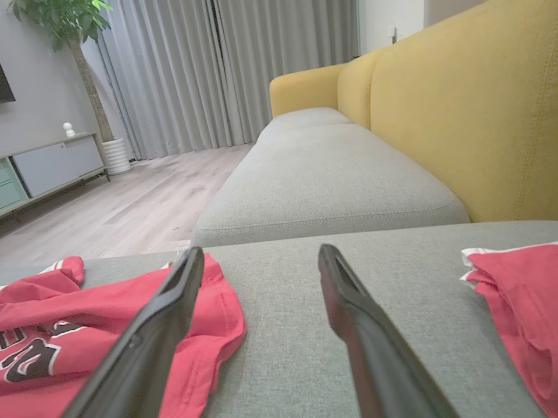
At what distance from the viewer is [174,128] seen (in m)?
3.654

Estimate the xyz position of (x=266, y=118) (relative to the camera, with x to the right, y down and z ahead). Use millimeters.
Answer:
(-158, -1093, 3546)

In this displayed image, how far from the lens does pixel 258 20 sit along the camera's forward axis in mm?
3195

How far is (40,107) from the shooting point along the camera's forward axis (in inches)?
97.28

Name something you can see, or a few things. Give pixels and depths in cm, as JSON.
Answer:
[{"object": "potted plant", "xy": [70, 17], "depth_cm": 254.1}]

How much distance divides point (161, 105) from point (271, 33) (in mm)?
1541

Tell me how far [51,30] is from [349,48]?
291.3cm

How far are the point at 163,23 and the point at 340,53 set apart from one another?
6.539ft

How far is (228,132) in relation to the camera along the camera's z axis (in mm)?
3631

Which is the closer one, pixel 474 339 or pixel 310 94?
pixel 474 339

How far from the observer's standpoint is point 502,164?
0.497 m

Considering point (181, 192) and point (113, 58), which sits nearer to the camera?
point (181, 192)

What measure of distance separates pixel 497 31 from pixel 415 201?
0.302 metres

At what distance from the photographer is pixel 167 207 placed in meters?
1.788

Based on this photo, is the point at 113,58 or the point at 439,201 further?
the point at 113,58

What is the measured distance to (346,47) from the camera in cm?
324.6

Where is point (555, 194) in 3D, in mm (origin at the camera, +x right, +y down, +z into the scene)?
(422, -22, 454)

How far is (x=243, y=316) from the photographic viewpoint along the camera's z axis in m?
0.237
